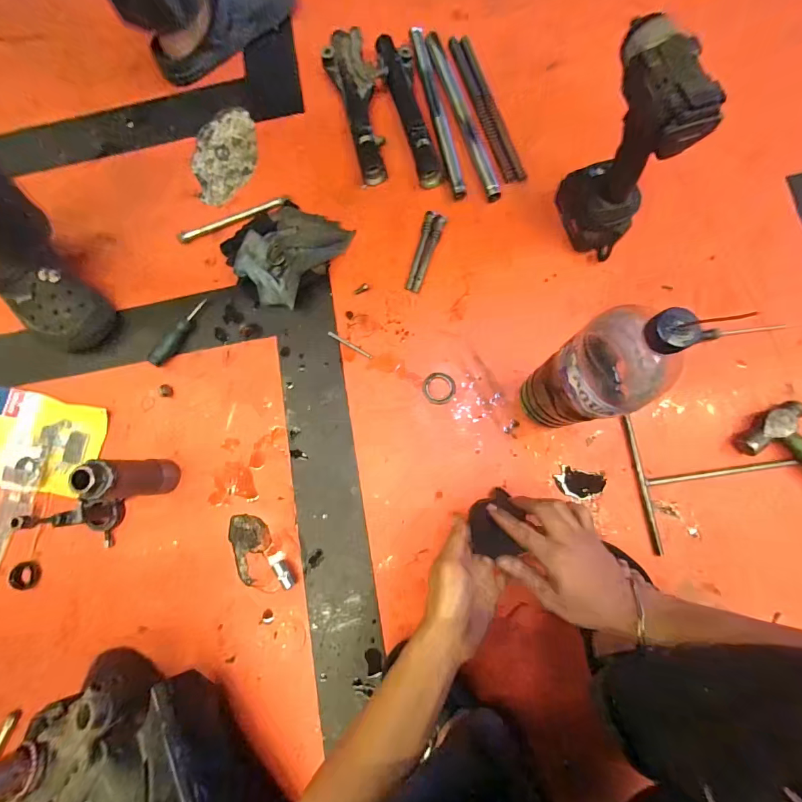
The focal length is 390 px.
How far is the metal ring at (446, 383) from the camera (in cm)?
59.6
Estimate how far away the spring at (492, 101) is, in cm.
65.8
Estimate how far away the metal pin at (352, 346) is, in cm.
62.0
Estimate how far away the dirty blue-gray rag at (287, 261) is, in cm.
62.5
